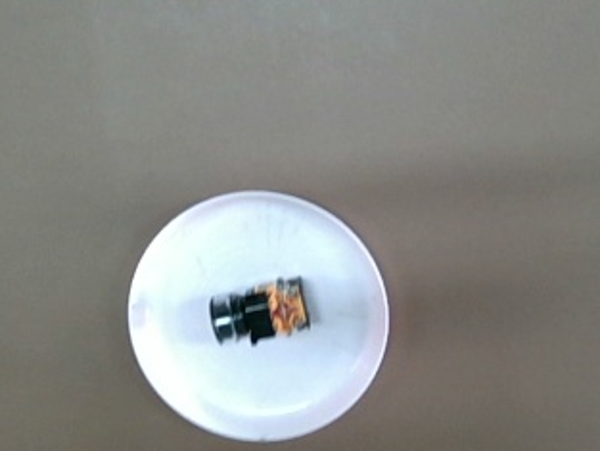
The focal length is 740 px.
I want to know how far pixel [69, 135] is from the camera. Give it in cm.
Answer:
52.8 cm
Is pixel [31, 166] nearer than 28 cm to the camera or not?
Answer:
No
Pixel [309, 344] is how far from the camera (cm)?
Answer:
54.4 cm
